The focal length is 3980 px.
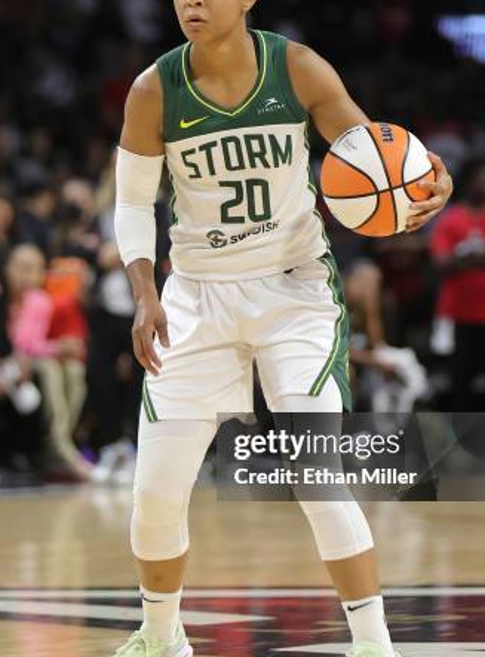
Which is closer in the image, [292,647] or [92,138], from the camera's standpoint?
[292,647]

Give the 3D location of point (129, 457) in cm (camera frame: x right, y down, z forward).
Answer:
(-80, 92, 2827)

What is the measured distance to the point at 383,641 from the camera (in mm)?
10473

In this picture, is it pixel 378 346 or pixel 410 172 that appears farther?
pixel 378 346

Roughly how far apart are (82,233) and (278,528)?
27.2 ft

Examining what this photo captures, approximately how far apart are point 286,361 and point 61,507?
13194 mm

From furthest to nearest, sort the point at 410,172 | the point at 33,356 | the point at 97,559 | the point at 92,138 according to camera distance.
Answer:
1. the point at 92,138
2. the point at 33,356
3. the point at 97,559
4. the point at 410,172

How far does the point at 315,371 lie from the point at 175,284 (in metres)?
0.65

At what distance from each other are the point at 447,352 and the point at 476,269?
262 centimetres

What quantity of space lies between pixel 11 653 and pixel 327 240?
192cm

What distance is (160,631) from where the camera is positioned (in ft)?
36.1

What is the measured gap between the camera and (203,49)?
1081cm

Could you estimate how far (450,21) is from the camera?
40.3 meters

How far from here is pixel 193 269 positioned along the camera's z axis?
35.7ft

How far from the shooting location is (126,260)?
11.1 m

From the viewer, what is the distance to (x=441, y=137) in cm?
3664

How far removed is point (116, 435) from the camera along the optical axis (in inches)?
1100

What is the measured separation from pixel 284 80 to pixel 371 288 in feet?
58.0

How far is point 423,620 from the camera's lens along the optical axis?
1336 cm

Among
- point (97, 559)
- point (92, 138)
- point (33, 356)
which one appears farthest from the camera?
point (92, 138)

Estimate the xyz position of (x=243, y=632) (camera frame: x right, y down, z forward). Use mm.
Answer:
(5, 992, 12990)

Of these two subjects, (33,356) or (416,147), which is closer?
(416,147)

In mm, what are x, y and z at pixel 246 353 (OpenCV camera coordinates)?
(12, 69, 10883)
